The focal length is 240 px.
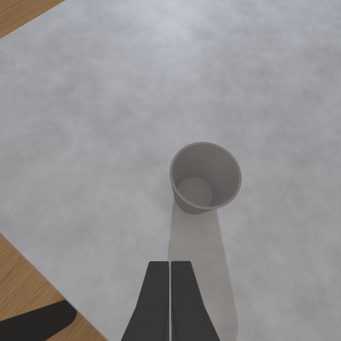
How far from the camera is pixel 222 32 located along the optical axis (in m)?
0.521

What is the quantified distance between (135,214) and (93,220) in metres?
0.061

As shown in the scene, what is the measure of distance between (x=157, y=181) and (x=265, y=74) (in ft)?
1.051

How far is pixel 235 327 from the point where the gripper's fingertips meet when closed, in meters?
0.261

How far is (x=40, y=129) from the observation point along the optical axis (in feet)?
1.297

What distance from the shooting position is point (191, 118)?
1.396ft

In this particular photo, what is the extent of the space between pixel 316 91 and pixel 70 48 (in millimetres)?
494

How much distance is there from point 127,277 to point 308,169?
0.335m

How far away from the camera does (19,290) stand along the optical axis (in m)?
0.910

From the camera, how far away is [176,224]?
35.1cm

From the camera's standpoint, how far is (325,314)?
1.043ft

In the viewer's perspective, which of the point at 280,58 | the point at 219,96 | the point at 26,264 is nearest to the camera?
the point at 219,96

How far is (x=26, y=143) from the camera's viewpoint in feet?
1.259

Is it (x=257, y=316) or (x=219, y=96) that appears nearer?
(x=257, y=316)

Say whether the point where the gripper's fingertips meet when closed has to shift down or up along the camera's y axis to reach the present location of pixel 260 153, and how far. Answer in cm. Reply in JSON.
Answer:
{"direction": "up", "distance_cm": 7.9}

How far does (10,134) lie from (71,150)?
4.08 inches

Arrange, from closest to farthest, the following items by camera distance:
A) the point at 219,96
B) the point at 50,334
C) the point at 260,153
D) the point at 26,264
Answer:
the point at 260,153 < the point at 219,96 < the point at 50,334 < the point at 26,264

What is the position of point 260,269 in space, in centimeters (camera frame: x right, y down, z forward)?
(12.8, 13.9, 33.5)

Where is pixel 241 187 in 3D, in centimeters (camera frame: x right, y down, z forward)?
(11.4, 2.8, 38.1)

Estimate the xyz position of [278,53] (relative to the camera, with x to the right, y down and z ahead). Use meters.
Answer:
(0.230, -0.251, 0.507)

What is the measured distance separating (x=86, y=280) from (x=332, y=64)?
619 millimetres

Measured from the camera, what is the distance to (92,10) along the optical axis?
517mm

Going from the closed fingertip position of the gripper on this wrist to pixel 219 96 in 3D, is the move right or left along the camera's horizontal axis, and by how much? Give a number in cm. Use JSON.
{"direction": "right", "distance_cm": 9.3}

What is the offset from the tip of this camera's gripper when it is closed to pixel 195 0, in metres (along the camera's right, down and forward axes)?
(0.058, -0.449, 0.447)

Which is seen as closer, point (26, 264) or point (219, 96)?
point (219, 96)

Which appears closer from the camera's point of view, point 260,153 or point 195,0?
point 260,153

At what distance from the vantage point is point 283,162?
0.404 m
